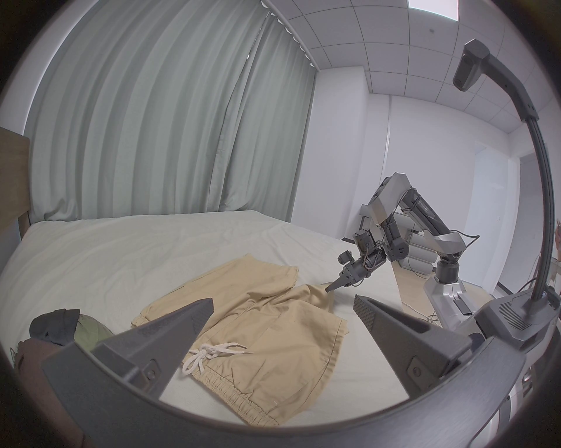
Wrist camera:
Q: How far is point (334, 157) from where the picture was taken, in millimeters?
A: 2052 mm
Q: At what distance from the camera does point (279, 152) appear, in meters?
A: 1.844 m
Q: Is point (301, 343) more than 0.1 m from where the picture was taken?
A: yep
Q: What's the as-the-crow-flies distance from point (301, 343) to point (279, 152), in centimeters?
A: 197.2 cm
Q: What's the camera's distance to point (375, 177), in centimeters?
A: 223.8 cm
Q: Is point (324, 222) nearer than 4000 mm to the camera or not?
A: yep
